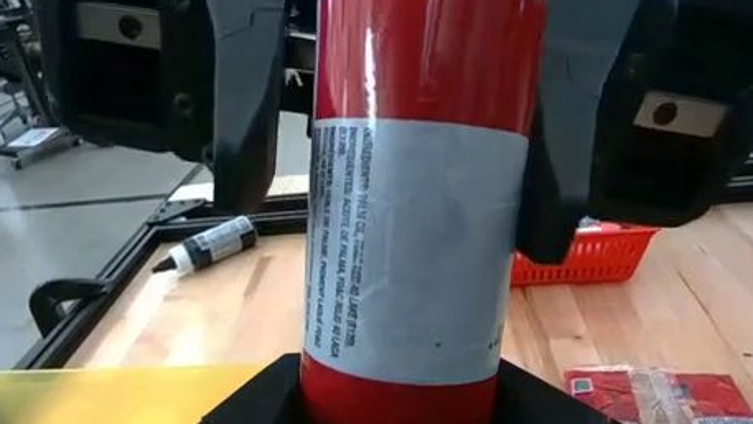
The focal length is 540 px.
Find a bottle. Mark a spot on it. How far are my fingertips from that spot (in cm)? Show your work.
Where the fingertips would meet: at (391, 372), depth ≈ 11.0 cm
Bottle: at (430, 42), depth ≈ 6.9 cm
Forward = object depth − fingertip depth = 6.9 − 11.0 = -4.1 cm
Right of the fingertips ≈ 0.1 cm
Down from the fingertips ≈ -5.0 cm
Straight-line distance = √(forward² + right² + down²) = √((-4.1)² + 0.1² + (-5.0)²) = 6.5 cm
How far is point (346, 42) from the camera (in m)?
0.07
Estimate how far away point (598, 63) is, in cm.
10.3
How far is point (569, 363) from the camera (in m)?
0.39
